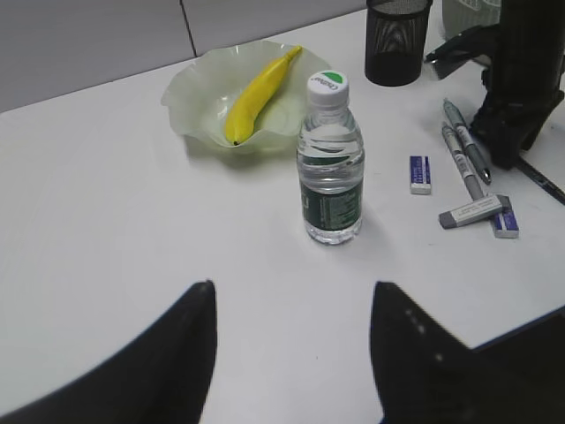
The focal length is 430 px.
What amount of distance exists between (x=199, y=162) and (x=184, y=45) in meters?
0.250

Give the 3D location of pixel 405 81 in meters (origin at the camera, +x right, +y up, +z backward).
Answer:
(0.167, 0.153, -0.594)

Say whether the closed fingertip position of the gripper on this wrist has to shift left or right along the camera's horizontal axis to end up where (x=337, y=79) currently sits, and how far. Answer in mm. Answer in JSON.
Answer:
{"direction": "right", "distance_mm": 39}

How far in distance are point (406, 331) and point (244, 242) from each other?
14.12 inches

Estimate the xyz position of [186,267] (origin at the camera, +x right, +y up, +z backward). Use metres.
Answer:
(-0.095, -0.072, -0.429)

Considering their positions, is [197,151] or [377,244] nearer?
[377,244]

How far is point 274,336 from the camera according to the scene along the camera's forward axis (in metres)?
0.372

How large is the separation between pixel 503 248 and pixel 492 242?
1.1cm

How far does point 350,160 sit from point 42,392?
31.5 cm

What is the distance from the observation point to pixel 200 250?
0.441 m

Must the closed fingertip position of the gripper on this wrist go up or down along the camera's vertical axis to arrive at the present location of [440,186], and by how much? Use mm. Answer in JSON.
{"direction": "up", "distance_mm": 44}

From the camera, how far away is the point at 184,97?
1.846ft

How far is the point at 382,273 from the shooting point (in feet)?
1.326

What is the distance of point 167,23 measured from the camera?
650 millimetres

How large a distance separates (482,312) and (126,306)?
315 mm

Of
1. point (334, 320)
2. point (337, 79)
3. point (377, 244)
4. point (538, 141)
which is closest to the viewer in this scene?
point (337, 79)

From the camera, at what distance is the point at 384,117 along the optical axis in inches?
21.95

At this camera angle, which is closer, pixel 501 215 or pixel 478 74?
pixel 501 215

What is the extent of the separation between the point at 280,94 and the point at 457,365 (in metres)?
0.544

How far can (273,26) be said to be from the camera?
0.719 meters

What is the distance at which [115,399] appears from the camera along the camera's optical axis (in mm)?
66

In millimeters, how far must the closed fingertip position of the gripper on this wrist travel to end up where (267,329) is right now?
270

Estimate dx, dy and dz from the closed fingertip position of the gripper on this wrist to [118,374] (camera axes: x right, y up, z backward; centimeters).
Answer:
(-3.1, 0.5, 4.6)

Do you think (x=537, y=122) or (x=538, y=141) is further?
(x=538, y=141)

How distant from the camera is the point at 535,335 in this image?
359 millimetres

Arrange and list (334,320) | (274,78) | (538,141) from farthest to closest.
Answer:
(274,78) → (538,141) → (334,320)

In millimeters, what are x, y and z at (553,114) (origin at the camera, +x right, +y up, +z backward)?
(328, 97, -530)
